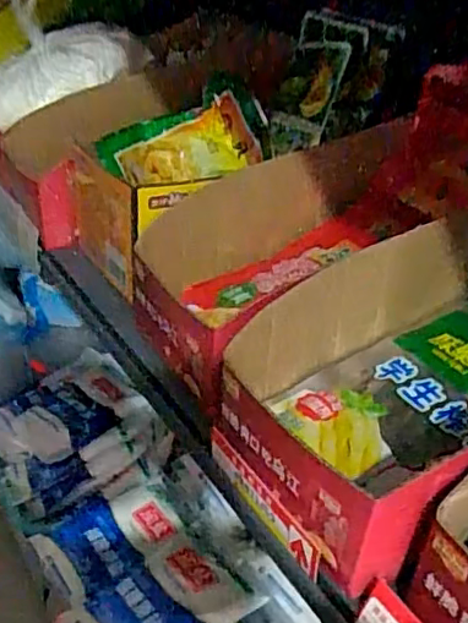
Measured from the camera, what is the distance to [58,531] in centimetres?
66.7

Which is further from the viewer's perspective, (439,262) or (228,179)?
(228,179)

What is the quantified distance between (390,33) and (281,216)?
5.09 inches

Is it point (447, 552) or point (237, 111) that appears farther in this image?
point (237, 111)

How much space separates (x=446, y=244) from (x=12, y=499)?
0.55 meters

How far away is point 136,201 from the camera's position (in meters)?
0.43

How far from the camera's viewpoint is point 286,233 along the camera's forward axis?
47.8 cm

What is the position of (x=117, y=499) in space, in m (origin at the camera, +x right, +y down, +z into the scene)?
(-0.123, 0.199, 0.701)

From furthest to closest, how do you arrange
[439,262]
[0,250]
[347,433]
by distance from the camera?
[0,250] → [439,262] → [347,433]

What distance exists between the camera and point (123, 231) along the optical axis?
449mm

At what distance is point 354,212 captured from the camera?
0.48 m

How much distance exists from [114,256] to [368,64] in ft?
0.68

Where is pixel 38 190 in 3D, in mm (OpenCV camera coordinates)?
(-152, -92, 546)

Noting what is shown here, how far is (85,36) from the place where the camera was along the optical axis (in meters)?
0.64

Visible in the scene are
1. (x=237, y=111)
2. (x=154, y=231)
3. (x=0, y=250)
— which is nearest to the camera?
(x=154, y=231)

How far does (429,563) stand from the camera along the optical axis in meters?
0.25

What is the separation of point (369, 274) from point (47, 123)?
1.265 ft

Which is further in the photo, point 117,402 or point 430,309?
point 117,402

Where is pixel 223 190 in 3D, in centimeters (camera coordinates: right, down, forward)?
(-0.7, -7.5, 45.8)

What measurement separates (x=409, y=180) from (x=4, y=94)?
361 millimetres

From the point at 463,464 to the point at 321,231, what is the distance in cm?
25.2

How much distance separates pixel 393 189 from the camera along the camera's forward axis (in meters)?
0.47

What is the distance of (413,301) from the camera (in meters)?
0.39
